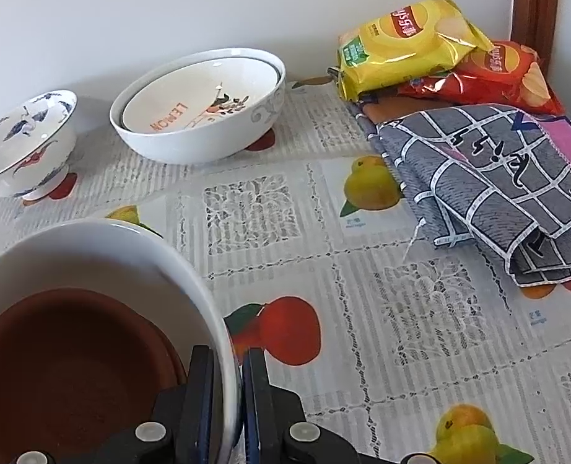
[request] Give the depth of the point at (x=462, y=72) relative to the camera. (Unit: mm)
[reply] 383 mm
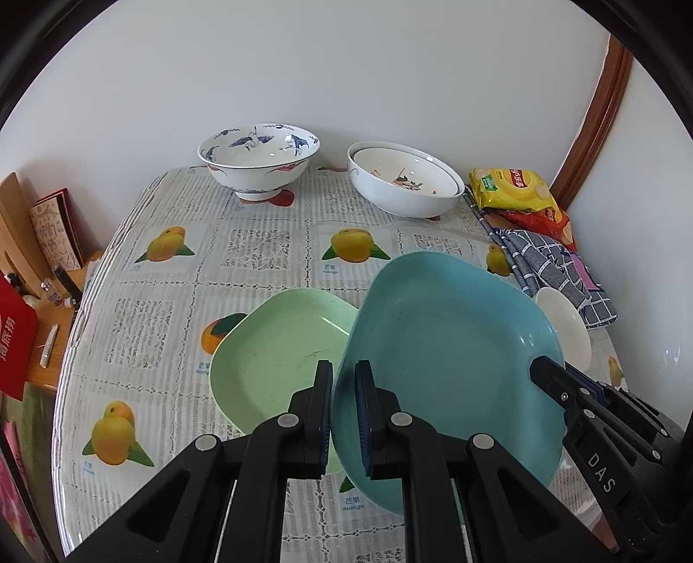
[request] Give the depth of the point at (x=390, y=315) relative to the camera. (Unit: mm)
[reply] 148 mm
